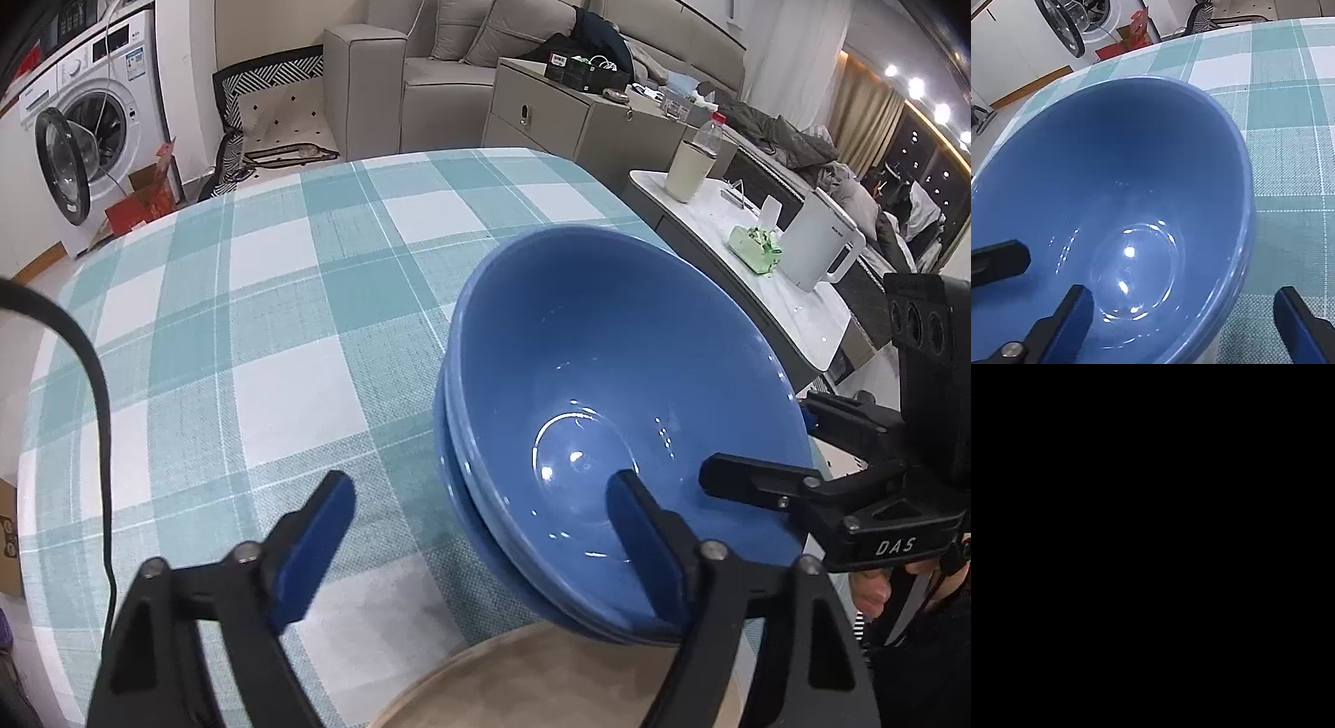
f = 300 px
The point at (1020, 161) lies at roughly 7.2 inches from the camera.
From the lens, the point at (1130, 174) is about 7.3 inches away.
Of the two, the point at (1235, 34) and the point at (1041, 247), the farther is the point at (1235, 34).
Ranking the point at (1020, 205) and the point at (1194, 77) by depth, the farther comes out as the point at (1194, 77).
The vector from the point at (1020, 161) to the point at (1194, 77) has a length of 9.8 inches.
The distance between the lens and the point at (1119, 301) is 6.5 inches.
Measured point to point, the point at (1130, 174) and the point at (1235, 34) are 12.9 inches apart.
